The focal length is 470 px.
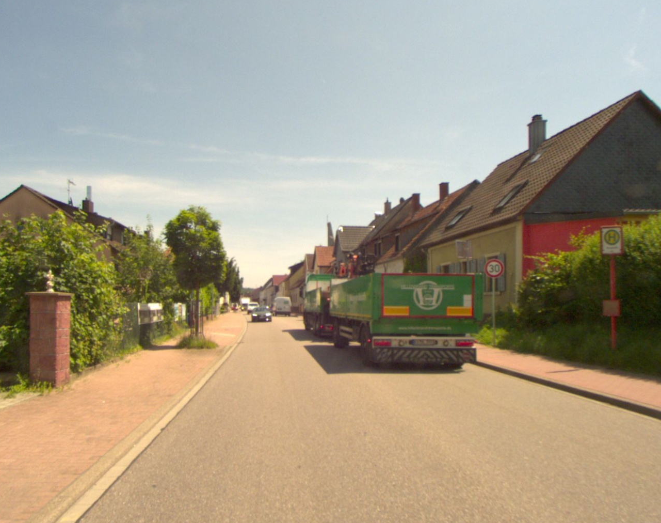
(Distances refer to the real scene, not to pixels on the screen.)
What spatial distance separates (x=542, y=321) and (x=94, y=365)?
42.7 feet

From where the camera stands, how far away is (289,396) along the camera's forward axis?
8.34 metres

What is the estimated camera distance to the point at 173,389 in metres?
8.92

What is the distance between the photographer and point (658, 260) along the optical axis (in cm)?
1056

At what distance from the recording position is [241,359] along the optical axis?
1405cm

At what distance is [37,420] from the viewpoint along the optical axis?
6170 mm

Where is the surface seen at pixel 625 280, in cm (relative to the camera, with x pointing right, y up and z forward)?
(646, -50, 1143)

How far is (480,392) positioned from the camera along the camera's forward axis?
30.0ft

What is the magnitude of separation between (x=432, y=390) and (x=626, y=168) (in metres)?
15.6

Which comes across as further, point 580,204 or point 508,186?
point 508,186

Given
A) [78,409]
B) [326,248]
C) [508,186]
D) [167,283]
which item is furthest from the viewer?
[326,248]

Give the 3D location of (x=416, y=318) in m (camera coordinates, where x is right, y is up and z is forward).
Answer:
(1.66, -1.22, 9.89)

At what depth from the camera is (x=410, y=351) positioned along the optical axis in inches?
398

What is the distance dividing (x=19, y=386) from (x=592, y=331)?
13219 mm

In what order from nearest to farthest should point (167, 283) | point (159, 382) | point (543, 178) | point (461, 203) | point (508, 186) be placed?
point (159, 382) → point (167, 283) → point (543, 178) → point (508, 186) → point (461, 203)

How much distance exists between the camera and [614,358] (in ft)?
34.6

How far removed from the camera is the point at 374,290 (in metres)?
10.4

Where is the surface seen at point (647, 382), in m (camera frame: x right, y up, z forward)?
(5.77, -2.30, 9.31)

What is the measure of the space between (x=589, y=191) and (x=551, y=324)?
819 centimetres

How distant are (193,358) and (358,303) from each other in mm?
5726

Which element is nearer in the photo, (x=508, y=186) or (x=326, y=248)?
(x=508, y=186)

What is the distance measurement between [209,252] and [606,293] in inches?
445
